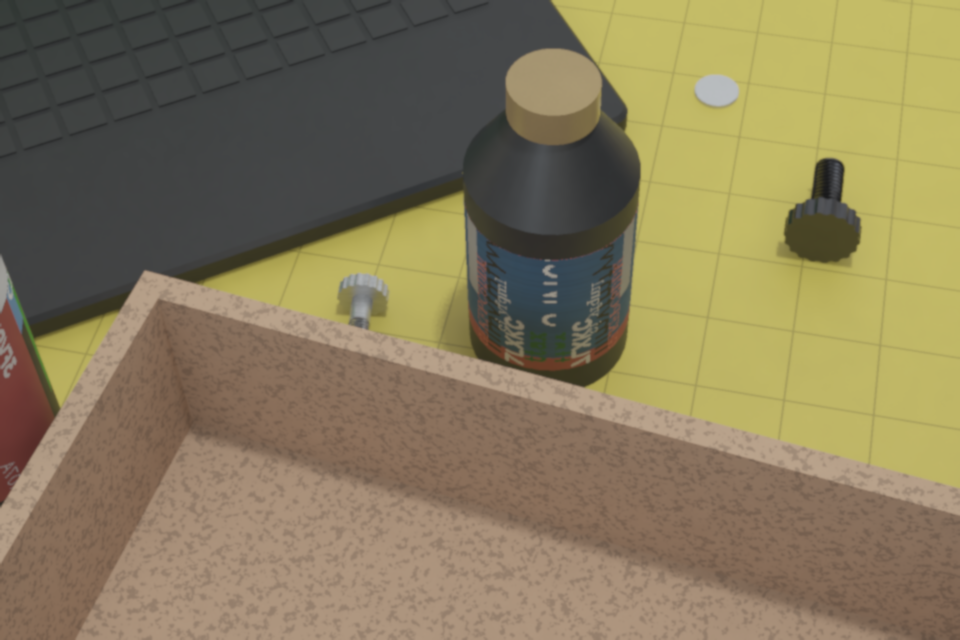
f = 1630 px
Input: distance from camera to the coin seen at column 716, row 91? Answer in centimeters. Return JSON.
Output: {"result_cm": 68.7}
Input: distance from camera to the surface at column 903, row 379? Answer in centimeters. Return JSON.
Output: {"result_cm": 59.7}
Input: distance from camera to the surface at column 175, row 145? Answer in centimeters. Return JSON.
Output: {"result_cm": 66.0}
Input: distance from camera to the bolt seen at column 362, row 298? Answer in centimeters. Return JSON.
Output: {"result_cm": 60.8}
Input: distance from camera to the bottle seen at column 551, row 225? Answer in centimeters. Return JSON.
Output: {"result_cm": 52.4}
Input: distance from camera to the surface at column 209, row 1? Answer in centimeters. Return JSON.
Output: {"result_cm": 71.2}
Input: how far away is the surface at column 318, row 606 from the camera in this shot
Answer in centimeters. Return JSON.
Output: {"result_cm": 54.1}
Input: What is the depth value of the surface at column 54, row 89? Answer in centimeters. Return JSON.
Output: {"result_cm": 68.0}
